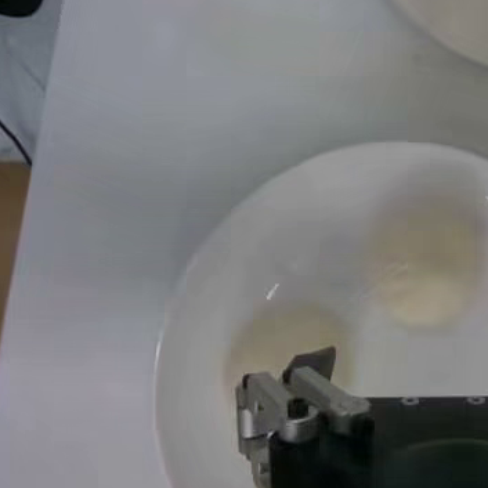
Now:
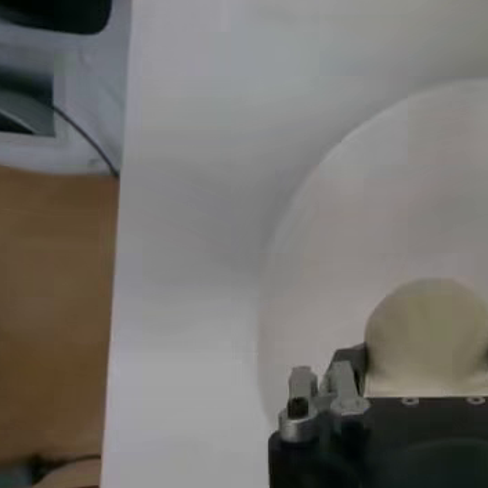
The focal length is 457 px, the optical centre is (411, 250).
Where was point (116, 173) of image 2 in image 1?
[30, 164]
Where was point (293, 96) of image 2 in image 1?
[219, 130]
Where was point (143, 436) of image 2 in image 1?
[22, 457]
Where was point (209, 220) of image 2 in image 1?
[121, 242]
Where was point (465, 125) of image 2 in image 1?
[381, 175]
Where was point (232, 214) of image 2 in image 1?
[146, 238]
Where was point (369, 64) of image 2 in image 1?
[297, 108]
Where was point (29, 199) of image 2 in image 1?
out of view
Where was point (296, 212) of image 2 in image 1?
[210, 242]
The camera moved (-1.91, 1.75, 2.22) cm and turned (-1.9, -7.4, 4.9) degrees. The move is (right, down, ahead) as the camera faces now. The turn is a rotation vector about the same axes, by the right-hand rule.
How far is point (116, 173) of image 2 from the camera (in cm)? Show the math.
Match in image 1: (30, 164)
Lens distortion: too large to triangulate
Depth ≈ 79.5 cm
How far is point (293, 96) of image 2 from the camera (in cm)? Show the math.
Match in image 1: (219, 130)
Lens distortion: small
Corrected for the turn = (219, 130) rotated by (1.9, 7.4, -4.9) degrees = (274, 133)
Disparity in y = 133 - 96 = 37 px
Pixels from centre = 133 - 250 = -117 px
Depth = (focal length * move down - pixels from centre * move ahead) / disparity = (457 * 1.75 - (-117) * 2.22) / 37 = (799.75 - (-259.74)) / 37 = 1059.49 / 37 = 28.6 cm
